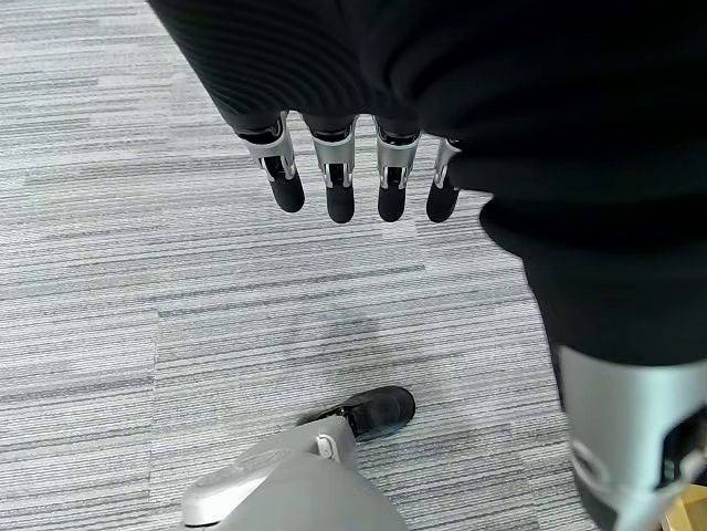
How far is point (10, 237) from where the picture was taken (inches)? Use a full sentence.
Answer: From where the picture was taken, point (10, 237) is about 24.5 inches away.
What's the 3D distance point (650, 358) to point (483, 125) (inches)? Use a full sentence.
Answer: The distance from point (650, 358) to point (483, 125) is 2.0 inches.
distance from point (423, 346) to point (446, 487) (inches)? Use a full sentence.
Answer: The segment joining point (423, 346) and point (446, 487) has a length of 8.5 inches.
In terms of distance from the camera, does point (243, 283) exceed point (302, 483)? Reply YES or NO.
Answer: YES.
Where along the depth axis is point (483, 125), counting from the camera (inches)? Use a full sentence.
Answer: By my estimate, point (483, 125) is 2.4 inches from the camera.
